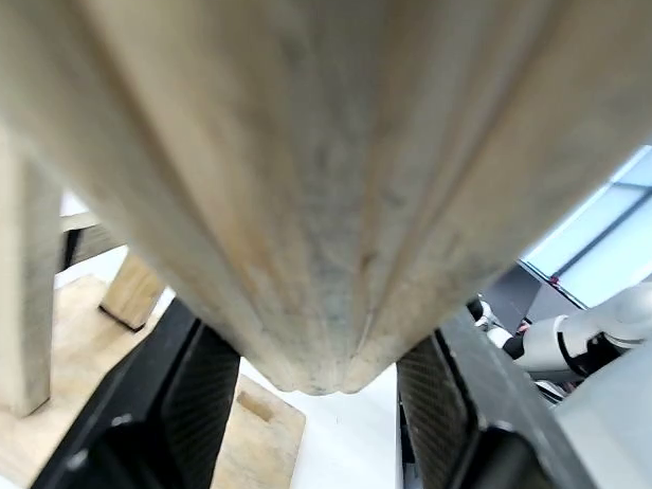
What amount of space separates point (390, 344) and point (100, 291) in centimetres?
32.0

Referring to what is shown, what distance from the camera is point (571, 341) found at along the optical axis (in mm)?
357

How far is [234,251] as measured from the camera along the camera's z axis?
4.6 cm

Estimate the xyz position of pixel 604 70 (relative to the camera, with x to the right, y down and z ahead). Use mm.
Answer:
(26, -16, 31)

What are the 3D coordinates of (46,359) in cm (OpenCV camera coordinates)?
(-15.5, 6.4, 17.4)

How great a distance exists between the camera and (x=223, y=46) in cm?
2.9

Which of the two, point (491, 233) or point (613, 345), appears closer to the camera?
point (491, 233)

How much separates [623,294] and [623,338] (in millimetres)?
50

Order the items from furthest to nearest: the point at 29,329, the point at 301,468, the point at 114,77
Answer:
the point at 301,468 → the point at 29,329 → the point at 114,77

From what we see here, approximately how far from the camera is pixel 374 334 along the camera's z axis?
0.062 metres

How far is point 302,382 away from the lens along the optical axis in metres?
0.088

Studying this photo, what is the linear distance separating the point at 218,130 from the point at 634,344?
42.2 centimetres

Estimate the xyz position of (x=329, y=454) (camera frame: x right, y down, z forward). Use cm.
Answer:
(0.4, 21.2, 31.2)

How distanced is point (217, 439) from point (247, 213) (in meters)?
0.058

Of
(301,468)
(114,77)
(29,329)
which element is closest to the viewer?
(114,77)

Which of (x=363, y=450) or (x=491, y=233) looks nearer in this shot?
(x=491, y=233)

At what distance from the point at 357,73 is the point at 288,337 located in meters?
0.049

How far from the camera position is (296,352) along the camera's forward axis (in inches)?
2.71

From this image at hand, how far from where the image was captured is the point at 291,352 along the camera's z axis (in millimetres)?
69

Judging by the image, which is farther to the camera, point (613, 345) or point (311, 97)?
point (613, 345)

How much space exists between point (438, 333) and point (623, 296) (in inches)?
15.68

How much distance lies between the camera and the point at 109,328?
26.8 centimetres

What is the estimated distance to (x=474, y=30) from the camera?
0.094 feet
